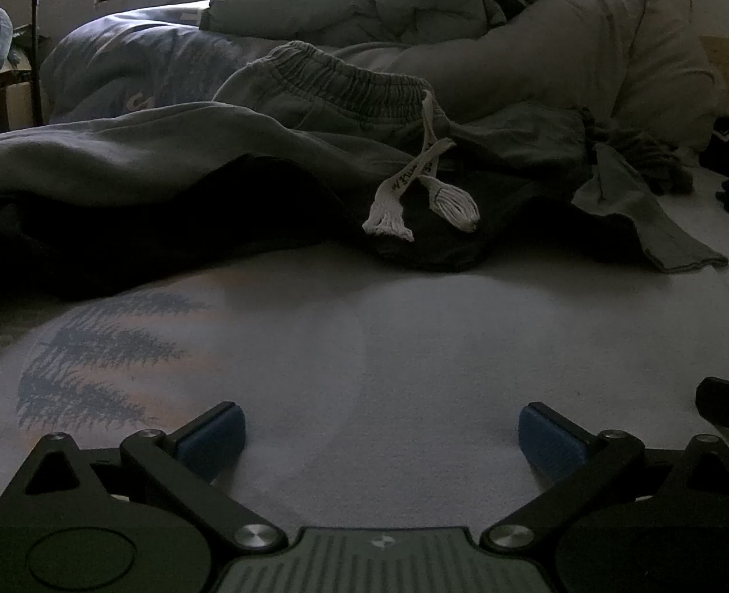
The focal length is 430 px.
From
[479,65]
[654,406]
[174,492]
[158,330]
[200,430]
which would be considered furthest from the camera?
[479,65]

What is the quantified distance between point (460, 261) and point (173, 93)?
1.966 ft

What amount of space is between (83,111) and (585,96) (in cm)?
91.6

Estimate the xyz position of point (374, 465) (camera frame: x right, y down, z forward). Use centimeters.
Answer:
(0.3, 4.9, 11.9)

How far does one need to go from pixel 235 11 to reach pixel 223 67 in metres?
0.139

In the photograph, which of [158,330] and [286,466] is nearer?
[286,466]

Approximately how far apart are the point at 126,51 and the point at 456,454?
82.2 cm

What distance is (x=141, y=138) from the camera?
26.7cm

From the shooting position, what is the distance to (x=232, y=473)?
0.115m

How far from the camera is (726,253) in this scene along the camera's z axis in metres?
0.258

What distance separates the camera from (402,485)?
112 mm

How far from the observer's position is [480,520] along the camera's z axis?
10.1 cm

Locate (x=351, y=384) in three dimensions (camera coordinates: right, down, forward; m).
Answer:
(-0.005, 0.031, 0.150)

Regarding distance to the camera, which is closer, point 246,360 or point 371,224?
point 246,360

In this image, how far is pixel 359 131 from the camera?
37.7cm

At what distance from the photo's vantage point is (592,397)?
13.9 centimetres

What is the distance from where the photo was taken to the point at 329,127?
36.3 cm

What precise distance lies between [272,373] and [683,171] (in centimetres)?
54.7

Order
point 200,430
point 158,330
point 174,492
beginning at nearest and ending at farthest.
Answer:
point 174,492 → point 200,430 → point 158,330

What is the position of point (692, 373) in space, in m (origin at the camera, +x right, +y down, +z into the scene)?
(0.141, 0.032, 0.145)

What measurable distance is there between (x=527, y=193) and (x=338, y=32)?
610mm

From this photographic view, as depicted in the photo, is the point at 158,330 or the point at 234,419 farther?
the point at 158,330

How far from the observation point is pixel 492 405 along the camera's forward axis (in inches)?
5.45
